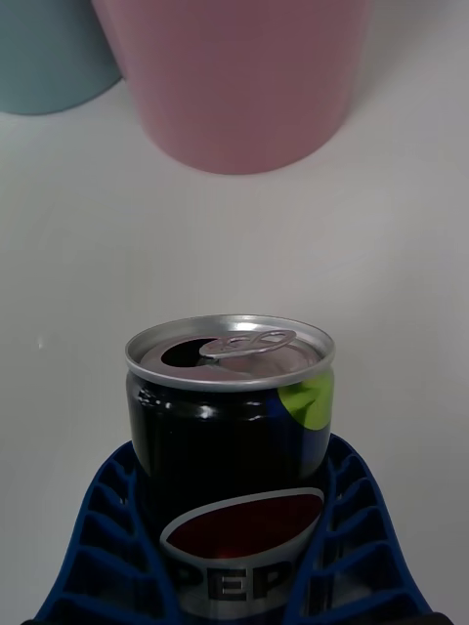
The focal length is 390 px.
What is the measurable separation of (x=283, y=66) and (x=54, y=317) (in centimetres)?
18.2

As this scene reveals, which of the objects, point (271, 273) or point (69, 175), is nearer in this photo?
point (271, 273)

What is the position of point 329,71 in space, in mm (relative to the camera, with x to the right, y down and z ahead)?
(52, -127, 197)

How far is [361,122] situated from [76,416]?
0.254 m

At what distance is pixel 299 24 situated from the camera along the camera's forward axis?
164 millimetres

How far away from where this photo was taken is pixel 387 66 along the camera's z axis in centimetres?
26.8

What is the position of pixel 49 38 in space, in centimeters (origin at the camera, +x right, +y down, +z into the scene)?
(-11.2, -17.1, 23.4)

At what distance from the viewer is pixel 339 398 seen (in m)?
0.195

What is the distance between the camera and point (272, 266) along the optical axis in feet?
0.736

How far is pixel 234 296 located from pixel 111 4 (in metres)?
0.149

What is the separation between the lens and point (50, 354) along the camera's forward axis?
0.717 ft

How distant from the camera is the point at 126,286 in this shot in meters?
0.229

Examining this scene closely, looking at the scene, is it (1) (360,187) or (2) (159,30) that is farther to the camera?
(1) (360,187)

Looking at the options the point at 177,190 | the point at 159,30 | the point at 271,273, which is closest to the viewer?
the point at 159,30

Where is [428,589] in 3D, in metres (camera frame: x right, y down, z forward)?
(0.086, 0.119, 0.164)

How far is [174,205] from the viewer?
0.245m

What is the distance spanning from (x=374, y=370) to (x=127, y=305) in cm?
14.1

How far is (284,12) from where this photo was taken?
6.19 inches

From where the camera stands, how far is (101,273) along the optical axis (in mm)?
233

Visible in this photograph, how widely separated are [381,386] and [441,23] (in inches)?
10.73

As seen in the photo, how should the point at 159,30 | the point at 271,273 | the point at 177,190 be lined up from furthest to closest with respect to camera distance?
1. the point at 177,190
2. the point at 271,273
3. the point at 159,30

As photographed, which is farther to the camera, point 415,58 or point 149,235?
point 415,58

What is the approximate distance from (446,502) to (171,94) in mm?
242
